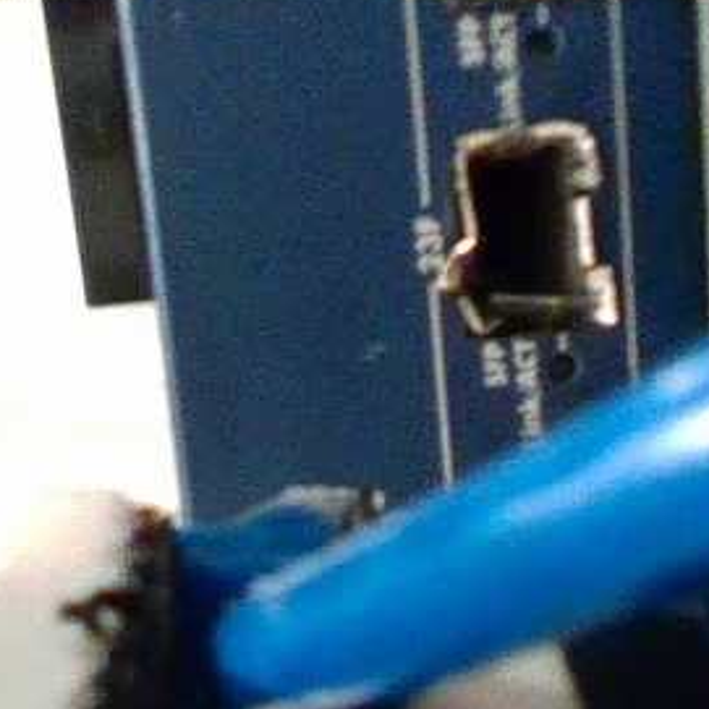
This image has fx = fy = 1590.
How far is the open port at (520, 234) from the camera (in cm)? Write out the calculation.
Real span ≈ 1.7 cm
Opposite edges: (505, 128), (535, 338)
Span in pixels = √((535 − 505)² + (338 − 128)²) = 212 px
Depth = focal length × real span ÷ span in pixels = 1590 × 1.7 ÷ 212 = 12.8 cm
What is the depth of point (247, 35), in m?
0.128
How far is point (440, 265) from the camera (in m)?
0.131
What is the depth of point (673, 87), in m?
0.129
